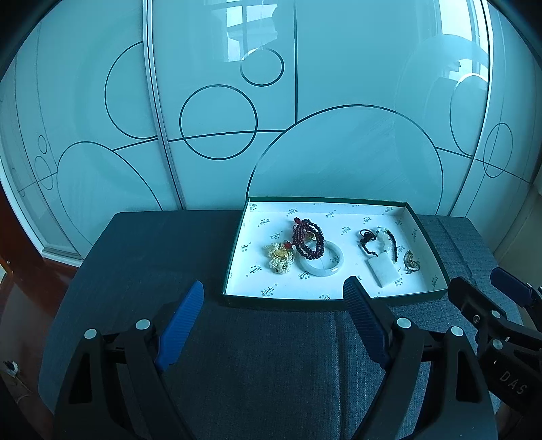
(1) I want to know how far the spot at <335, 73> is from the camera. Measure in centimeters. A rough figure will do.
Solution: 27 cm.
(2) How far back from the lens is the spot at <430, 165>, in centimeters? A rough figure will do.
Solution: 36 cm.
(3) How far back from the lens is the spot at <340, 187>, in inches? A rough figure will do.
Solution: 16 in.
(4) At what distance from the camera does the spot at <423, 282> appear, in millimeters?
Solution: 266 mm.
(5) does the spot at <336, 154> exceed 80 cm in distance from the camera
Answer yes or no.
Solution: No.
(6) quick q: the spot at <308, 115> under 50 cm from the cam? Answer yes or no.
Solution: Yes.
